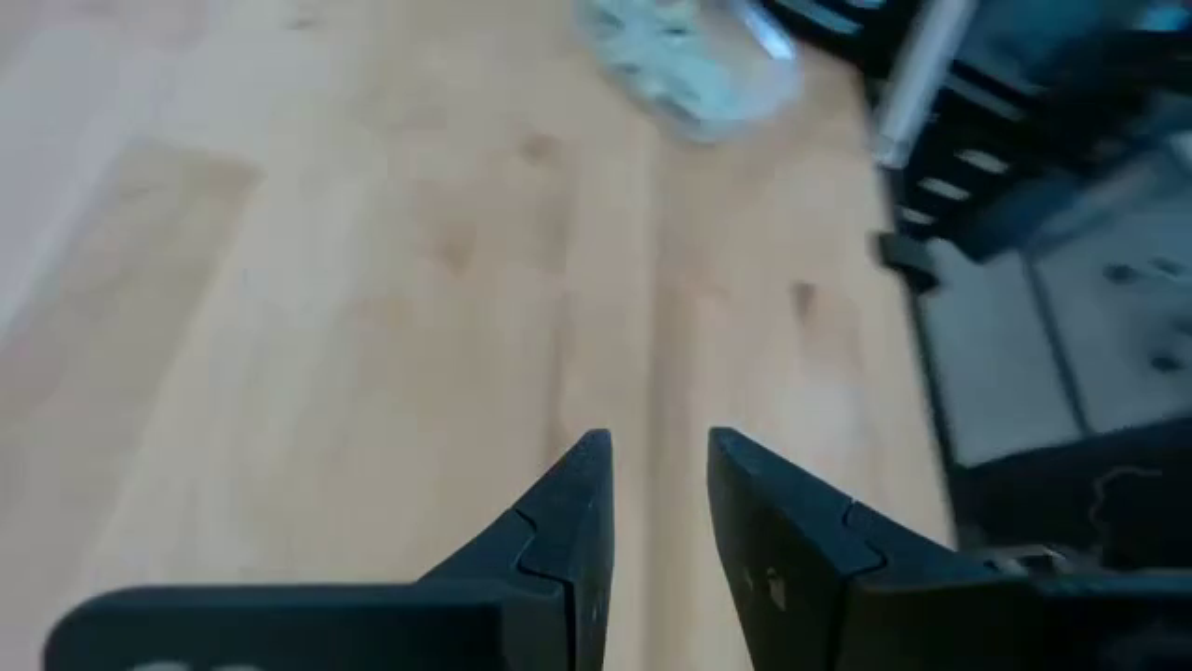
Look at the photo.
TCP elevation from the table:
14.0 cm
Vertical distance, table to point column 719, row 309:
0.0 cm
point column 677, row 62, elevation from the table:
1.6 cm
